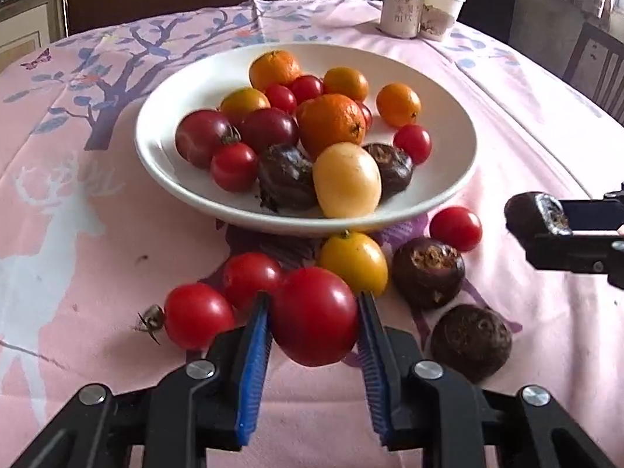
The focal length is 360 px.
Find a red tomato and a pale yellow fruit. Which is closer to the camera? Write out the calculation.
Red tomato: at (312, 313), depth: about 10.6 cm
Pale yellow fruit: at (348, 187), depth: about 18.1 cm
Compare the depths: 10.6 < 18.1
Closer: red tomato
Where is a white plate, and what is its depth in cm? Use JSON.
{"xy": [199, 87], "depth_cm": 29.8}
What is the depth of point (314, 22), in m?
0.529
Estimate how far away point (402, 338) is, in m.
0.092
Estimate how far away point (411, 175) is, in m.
0.226
